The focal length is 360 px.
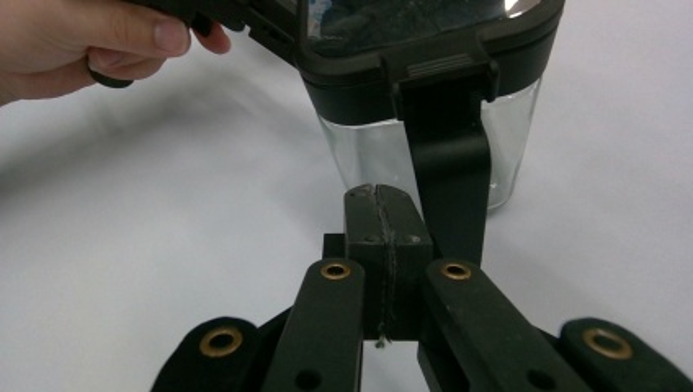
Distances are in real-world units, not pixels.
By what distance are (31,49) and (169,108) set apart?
0.090m

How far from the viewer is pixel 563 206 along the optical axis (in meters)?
0.146

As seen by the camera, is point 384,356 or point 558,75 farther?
point 558,75

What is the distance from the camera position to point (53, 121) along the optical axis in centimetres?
28.4

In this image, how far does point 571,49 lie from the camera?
0.199 metres

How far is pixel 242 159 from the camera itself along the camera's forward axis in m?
0.207

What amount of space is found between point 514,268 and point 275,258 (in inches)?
3.97

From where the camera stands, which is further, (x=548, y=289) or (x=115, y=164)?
(x=115, y=164)

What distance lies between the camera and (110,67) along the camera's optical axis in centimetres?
18.8

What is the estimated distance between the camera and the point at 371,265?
7.5 cm

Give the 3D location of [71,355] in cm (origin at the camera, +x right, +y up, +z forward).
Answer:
(-12.4, -7.2, 15.9)

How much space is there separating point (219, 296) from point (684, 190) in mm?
196

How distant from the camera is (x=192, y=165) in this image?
0.214 m

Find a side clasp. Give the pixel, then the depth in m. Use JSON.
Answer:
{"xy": [445, 139], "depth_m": 0.094}

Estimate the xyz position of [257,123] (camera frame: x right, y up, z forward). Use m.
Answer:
(-0.056, 0.046, 0.224)

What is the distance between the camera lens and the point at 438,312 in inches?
2.48

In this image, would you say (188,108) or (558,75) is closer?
(558,75)

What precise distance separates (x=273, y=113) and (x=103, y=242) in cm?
12.1
